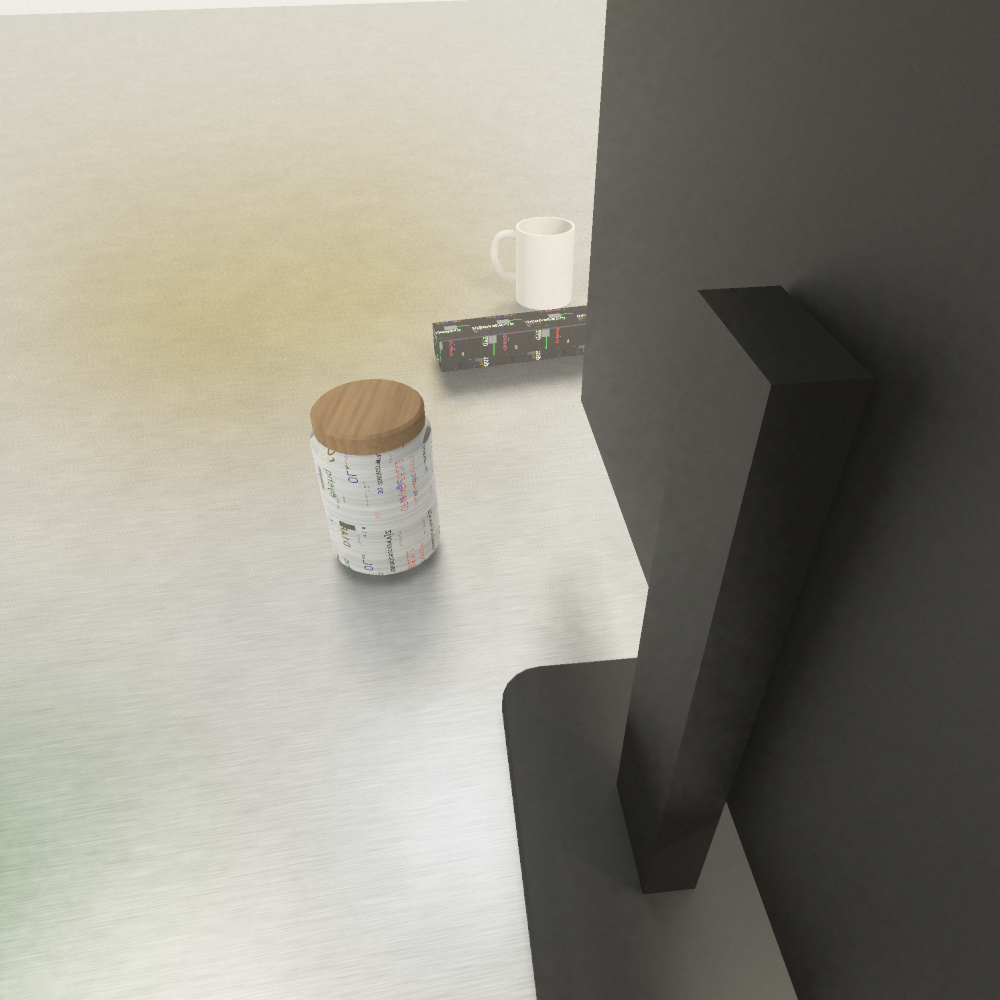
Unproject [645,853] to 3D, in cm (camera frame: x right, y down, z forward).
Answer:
(6.5, 15.9, 32.5)

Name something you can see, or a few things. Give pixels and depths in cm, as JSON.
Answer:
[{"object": "box", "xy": [509, 338], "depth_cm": 74.1}]

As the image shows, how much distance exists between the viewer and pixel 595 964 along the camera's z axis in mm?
314

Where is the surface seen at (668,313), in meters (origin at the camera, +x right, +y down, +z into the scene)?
(0.075, -0.083, 0.320)

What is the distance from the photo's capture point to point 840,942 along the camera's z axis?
0.207 m

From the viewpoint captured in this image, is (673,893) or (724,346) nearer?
(724,346)

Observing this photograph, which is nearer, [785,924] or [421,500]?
[785,924]

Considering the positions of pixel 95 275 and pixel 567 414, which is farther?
pixel 95 275

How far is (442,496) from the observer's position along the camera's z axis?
586 mm

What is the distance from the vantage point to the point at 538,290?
33.40 inches

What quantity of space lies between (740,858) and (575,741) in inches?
3.87

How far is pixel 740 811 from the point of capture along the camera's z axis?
278 mm

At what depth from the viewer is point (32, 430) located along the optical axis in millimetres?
672

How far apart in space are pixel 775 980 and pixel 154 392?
697 mm

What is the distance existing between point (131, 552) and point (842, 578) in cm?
50.5

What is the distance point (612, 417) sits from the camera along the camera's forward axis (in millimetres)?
440

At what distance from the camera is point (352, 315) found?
85.8 cm

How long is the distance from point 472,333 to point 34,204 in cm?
95.7
